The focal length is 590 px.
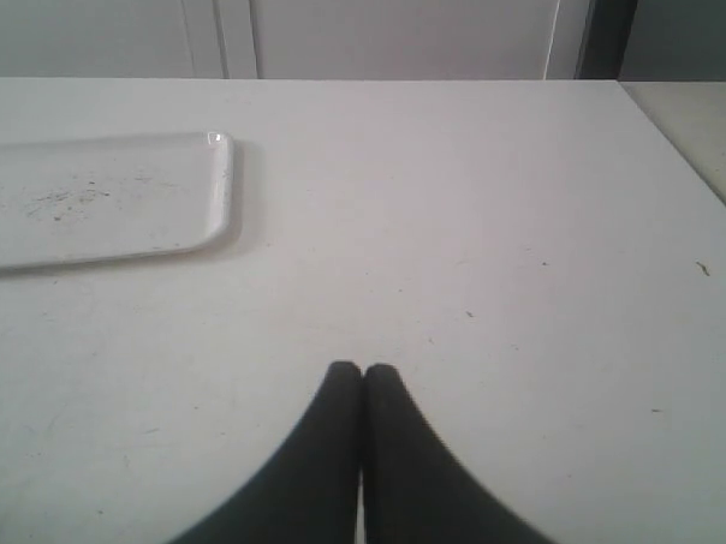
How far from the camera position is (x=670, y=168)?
51.4 centimetres

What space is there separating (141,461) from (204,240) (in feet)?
0.585

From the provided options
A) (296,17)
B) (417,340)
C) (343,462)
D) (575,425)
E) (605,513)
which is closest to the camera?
(343,462)

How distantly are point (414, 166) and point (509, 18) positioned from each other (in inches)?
15.68

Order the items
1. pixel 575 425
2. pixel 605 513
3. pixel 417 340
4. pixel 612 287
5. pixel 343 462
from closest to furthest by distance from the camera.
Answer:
1. pixel 343 462
2. pixel 605 513
3. pixel 575 425
4. pixel 417 340
5. pixel 612 287

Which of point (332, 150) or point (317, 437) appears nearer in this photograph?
point (317, 437)

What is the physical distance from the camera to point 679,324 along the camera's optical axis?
36.1cm

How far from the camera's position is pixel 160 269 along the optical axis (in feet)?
1.326

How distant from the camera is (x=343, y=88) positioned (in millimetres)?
664

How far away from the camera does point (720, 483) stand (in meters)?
0.279

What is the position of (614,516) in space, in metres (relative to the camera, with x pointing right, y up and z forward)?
(0.110, -0.107, 0.266)

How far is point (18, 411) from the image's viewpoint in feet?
1.023

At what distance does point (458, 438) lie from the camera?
0.298m

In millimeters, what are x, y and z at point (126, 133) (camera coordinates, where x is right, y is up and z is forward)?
(-228, 134, 571)

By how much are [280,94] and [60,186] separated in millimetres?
260

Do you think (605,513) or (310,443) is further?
(605,513)

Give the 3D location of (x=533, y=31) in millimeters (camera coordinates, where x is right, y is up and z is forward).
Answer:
(232, 329, 805)

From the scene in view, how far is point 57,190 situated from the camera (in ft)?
1.588

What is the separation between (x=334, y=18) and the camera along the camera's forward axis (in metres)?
0.774

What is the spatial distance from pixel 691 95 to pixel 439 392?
528 millimetres

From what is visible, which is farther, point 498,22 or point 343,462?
point 498,22

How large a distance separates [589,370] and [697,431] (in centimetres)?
5.8

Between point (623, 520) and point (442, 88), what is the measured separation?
50.8 cm
